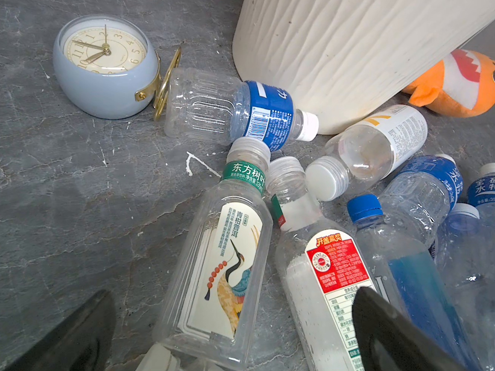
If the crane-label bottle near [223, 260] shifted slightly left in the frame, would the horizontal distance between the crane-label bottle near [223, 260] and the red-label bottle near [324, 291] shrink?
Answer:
no
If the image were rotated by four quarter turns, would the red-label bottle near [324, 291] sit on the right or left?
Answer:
right
